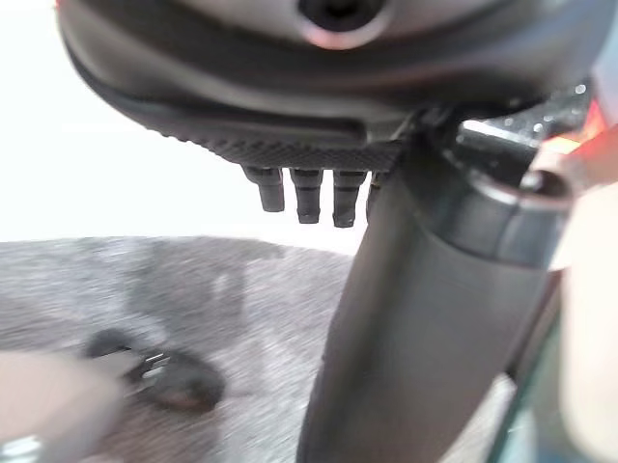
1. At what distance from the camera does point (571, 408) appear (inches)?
9.0 in
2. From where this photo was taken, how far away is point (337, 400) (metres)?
0.073 m
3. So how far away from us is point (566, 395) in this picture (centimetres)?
23.1 cm
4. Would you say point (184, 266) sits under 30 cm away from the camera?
no
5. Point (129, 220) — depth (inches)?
17.3 in
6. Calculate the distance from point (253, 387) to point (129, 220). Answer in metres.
0.316 m
